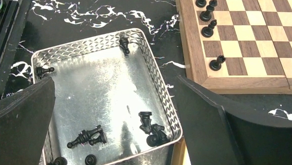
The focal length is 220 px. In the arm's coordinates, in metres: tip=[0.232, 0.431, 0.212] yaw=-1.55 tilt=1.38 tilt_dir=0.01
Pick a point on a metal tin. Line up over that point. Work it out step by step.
Metal tin: at (105, 75)
Spot straight below the gripper: (110, 129)
Gap right in the image ≈ -0.007 m
Gap up in the image ≈ 0.083 m
Image right, in the arm's axes = (cos(yaw), sin(yaw)) = (cos(-1.55), sin(-1.55)) = (0.021, -1.000)
Image up, in the arm's axes = (-sin(yaw), cos(yaw)) = (1.000, 0.021)
Move = gap right × image right + gap up × image up = -0.007 × (0.021, -1.000) + 0.083 × (1.000, 0.021) = (0.083, 0.009) m
Goal = tip + move = (0.232, 0.431) + (0.083, 0.009) = (0.315, 0.440) m
Distance to move = √(0.083² + 0.009²) = 0.083 m
Lined up already (within 0.02 m)? 0.083 ≥ 0.02, so no
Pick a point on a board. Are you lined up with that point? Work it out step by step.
Board: at (266, 4)
Spot straight below the gripper: (110, 129)
Gap right in the image ≈ 0.284 m
Gap up in the image ≈ 0.211 m
Image right, in the arm's axes = (cos(yaw), sin(yaw)) = (cos(-1.55), sin(-1.55)) = (0.021, -1.000)
Image up, in the arm's axes = (-sin(yaw), cos(yaw)) = (1.000, 0.021)
Move = gap right × image right + gap up × image up = 0.284 × (0.021, -1.000) + 0.211 × (1.000, 0.021) = (0.217, -0.280) m
Goal = tip + move = (0.232, 0.431) + (0.217, -0.280) = (0.449, 0.151) m
Distance to move = √(0.217² + (-0.280)²) = 0.354 m
Lined up (within 0.02 m)? 0.354 ≥ 0.02, so no
